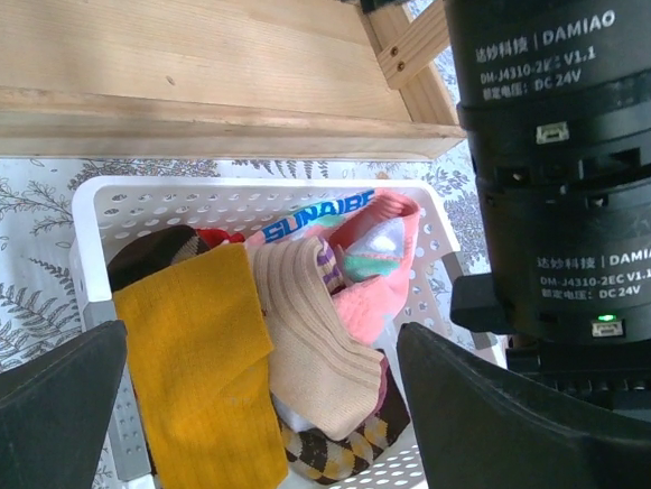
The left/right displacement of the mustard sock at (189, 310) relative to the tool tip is 3.9 centimeters to the left.
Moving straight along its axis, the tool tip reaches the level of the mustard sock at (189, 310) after 6.3 centimeters.
